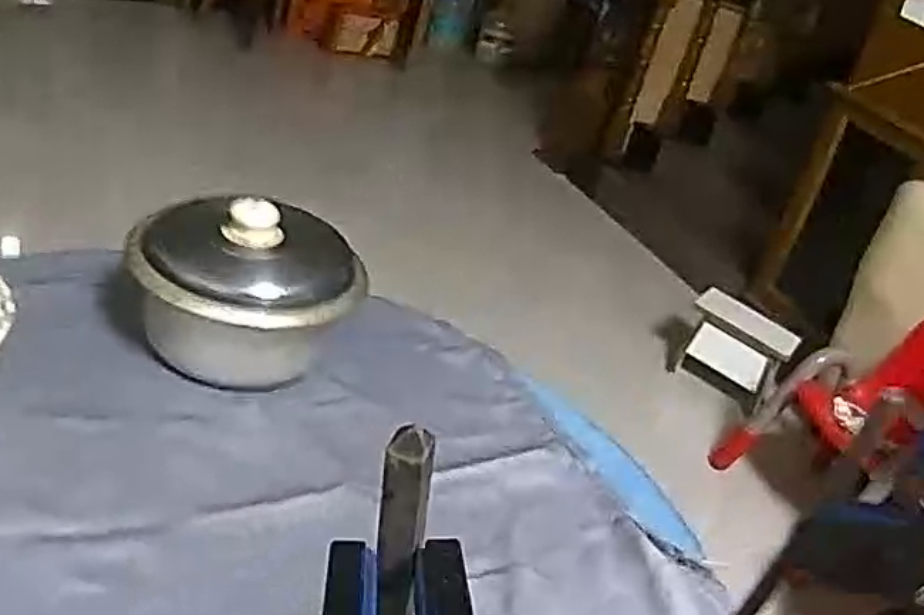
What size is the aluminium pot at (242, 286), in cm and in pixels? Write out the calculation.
Real span ≈ 19.8 cm
Opposite edges: (140, 292), (366, 292)
Span in the image = 366 - 140 = 226 px
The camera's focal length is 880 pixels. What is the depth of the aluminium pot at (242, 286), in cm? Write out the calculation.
Distance = focal length × real span / span in the image = 880 × 19.8 / 226 = 77.1 cm
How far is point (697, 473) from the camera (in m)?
1.938
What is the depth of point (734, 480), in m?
1.953
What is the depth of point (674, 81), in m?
3.364
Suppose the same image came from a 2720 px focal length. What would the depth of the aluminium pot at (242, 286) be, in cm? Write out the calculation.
Distance = focal length × real span / span in the image = 2720 × 19.8 / 226 = 238.3 cm
